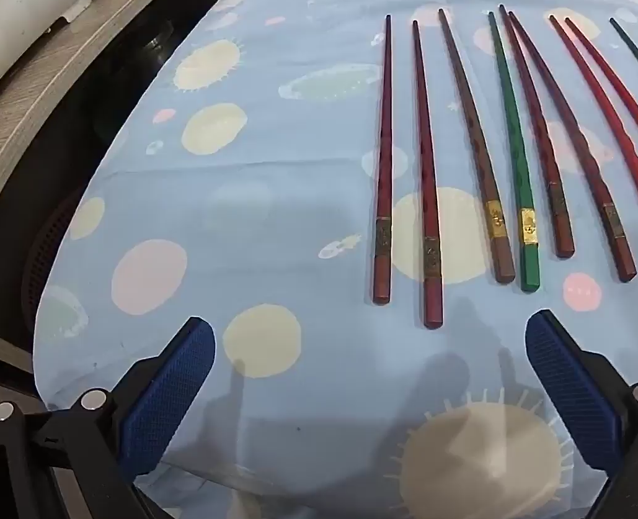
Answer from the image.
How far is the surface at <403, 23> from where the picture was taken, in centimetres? The distance from the camera to the surface at <403, 23> is 25.3 cm.
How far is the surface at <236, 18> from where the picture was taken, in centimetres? The distance from the camera to the surface at <236, 18> is 31.9 cm.
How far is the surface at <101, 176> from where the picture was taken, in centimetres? The distance from the camera to the surface at <101, 176> is 24.4 cm.
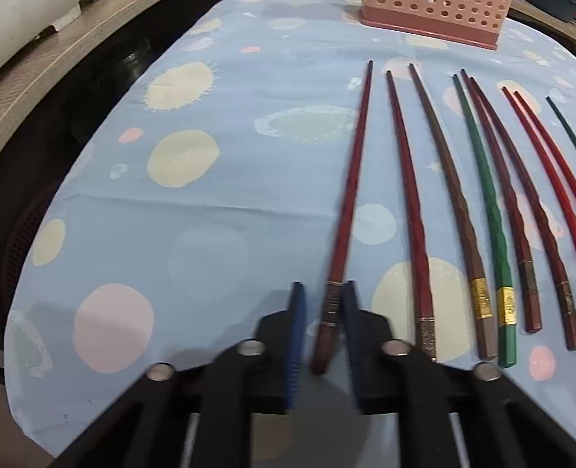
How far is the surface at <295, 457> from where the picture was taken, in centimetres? The distance from the camera to the surface at <295, 457> is 9.3 cm.
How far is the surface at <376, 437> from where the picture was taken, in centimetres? The distance from the camera to the surface at <376, 437> is 9.6 cm.
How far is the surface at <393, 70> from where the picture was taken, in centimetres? The distance from the camera to the surface at <393, 70> is 21.7 cm.
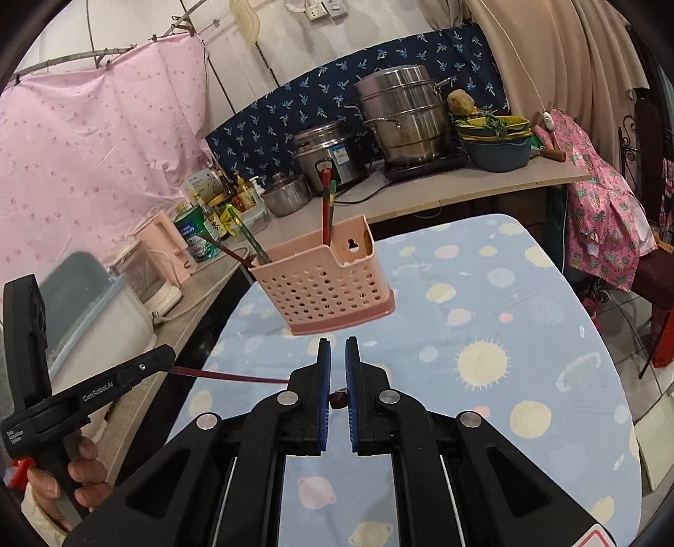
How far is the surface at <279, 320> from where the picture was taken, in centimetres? The distance from the camera to the surface at <279, 320> is 50.3 cm.
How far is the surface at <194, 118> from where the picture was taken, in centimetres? The distance from the camera to the surface at <194, 118> is 96.9 cm.
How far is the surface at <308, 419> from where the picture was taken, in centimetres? The distance from the camera to the surface at <308, 419> is 7.1 cm.
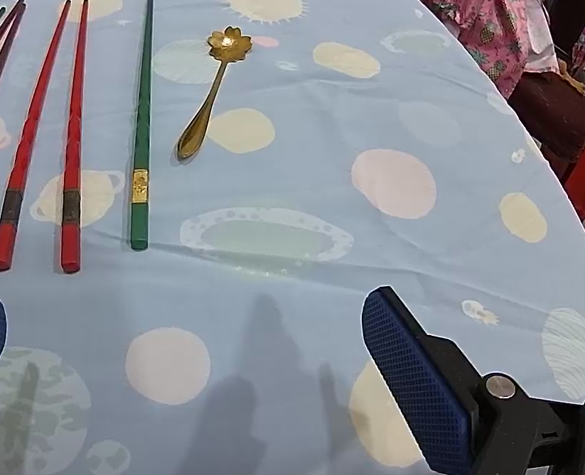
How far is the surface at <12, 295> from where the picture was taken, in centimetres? The distance from the camera to the surface at <12, 295> is 14.6 cm.
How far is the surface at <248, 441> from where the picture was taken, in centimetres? The distance from the camera to the surface at <248, 441> is 13.9 cm.
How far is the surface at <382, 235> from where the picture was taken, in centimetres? The distance from the camera to the surface at <382, 235> is 20.0 cm.
